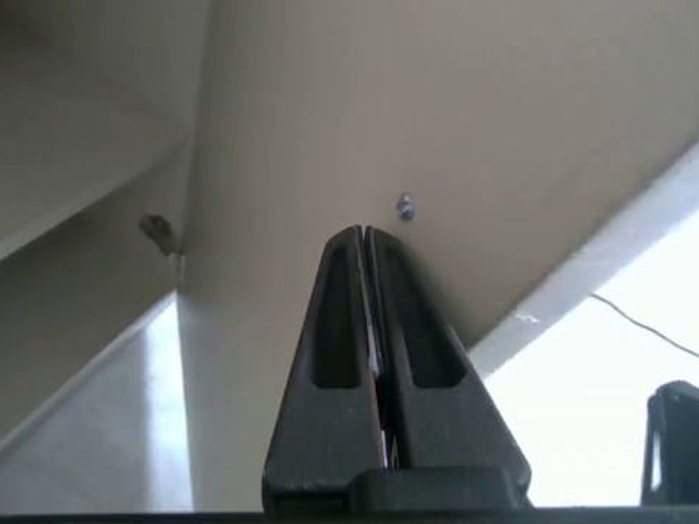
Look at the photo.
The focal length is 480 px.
Tell me how far into the scene the spot at column 318, row 99 sits, measured from the camera. Answer in cm. Answer: Looks like 19.7 cm.
From the camera's point of view, how much farther is the spot at column 682, row 352 than the spot at column 463, row 169 (cm)? Answer: By about 109.5 cm.
The small screw at column 405, row 208 or the spot at column 658, row 351: which one is nearer the camera? Answer: It's the small screw at column 405, row 208.
Work out whether the spot at column 446, row 210 or the spot at column 107, row 61 is the more distant one. Answer: It would be the spot at column 107, row 61.
